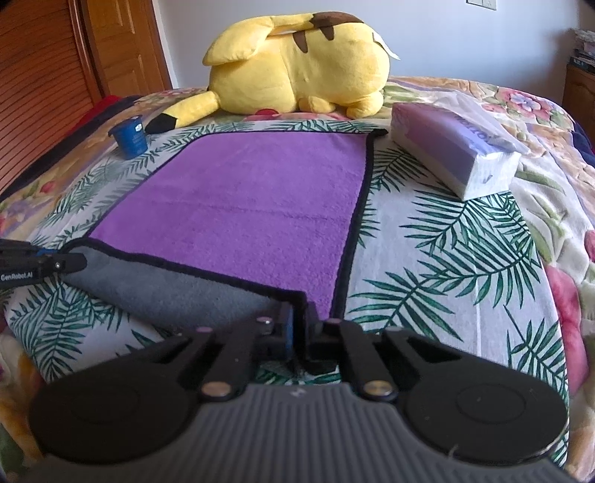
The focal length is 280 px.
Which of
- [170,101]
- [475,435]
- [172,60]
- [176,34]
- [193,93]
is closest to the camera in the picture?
[475,435]

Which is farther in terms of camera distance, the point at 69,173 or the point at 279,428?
the point at 69,173

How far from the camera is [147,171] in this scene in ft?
1.177

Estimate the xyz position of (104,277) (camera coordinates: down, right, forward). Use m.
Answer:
(0.028, -0.163, 0.187)

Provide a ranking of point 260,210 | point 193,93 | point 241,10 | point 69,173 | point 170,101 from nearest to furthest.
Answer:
1. point 260,210
2. point 69,173
3. point 170,101
4. point 193,93
5. point 241,10

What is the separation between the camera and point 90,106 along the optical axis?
63.2 cm

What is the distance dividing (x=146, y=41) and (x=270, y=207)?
1798mm

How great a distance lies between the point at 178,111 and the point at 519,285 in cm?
59.8

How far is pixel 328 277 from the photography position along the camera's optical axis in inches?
7.38

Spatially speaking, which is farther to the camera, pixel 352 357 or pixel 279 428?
pixel 352 357

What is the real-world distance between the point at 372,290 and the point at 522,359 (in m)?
0.120

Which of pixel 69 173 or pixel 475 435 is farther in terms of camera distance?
pixel 69 173

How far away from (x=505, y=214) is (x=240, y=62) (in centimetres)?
50.5

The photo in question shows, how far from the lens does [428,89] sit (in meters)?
0.557

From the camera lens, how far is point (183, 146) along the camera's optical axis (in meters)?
0.405

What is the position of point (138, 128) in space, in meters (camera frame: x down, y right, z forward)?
(-0.201, -0.279, 0.388)

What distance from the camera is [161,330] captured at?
15.7 cm

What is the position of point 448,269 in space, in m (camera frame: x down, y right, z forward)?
(0.019, 0.111, 0.184)

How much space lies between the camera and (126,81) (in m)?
1.155

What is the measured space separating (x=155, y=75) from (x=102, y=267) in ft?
5.818

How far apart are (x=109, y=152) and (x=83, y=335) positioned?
19.54 inches

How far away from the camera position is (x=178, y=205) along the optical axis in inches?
10.62

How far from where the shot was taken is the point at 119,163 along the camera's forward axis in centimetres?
41.1
